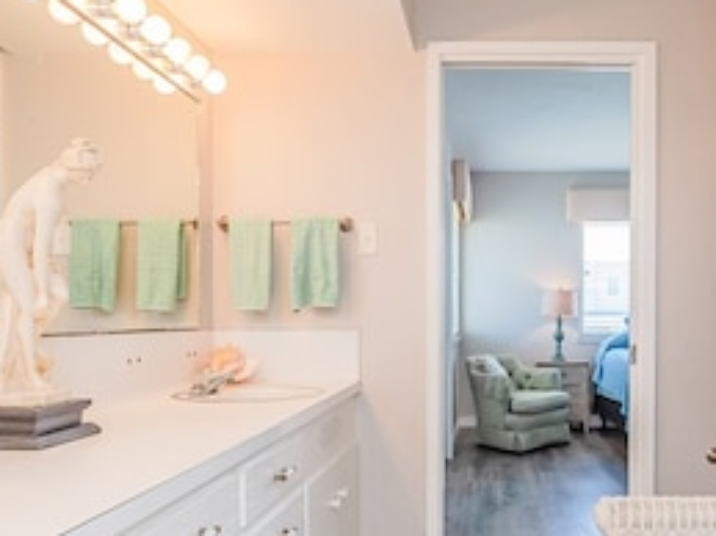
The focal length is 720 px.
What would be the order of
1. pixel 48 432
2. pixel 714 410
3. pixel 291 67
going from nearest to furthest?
pixel 48 432 → pixel 714 410 → pixel 291 67

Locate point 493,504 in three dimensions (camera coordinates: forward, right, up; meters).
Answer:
(3.81, 0.75, -1.31)

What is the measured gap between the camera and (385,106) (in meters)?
2.77

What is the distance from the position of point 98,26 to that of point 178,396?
102 centimetres

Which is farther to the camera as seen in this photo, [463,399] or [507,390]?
[463,399]

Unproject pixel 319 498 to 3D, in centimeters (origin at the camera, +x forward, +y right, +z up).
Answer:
(205, -9, -66)

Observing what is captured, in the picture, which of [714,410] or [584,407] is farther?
[584,407]

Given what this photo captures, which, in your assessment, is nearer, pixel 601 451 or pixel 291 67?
pixel 291 67

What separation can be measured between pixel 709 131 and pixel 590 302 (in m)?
4.28

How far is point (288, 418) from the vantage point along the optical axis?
5.72 ft

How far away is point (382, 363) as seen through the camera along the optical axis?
107 inches

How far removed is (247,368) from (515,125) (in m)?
3.27

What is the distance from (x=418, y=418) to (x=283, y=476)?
1031 millimetres

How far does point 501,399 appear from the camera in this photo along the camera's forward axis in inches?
208

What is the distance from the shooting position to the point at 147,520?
1.11 m

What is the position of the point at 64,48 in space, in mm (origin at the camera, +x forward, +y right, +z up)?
(2057, -662, 509)

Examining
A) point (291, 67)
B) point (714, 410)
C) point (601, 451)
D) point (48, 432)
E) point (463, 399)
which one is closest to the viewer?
point (48, 432)

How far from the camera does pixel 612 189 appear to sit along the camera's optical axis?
641 centimetres

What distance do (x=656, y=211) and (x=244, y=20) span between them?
151 centimetres

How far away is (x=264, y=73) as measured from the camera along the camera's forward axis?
2.88 meters

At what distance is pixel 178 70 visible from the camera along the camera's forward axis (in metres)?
2.58

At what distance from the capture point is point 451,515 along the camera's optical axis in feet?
11.9

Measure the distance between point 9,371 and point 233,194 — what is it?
1348 millimetres
